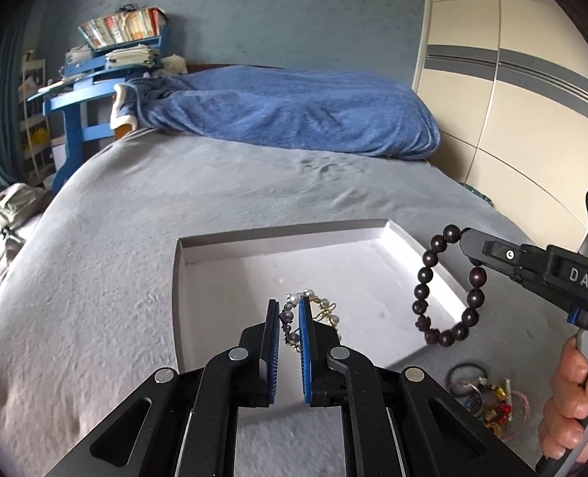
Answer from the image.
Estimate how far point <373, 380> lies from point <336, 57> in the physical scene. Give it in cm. 195.1 centimetres
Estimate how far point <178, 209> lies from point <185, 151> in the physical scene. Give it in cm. 35.7 centimetres
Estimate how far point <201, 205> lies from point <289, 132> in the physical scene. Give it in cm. 59.6 centimetres
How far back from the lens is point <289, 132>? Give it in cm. 85.1 centimetres
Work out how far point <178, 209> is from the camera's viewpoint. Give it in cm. 36.2 centimetres
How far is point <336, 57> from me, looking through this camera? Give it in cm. 140.6 centimetres
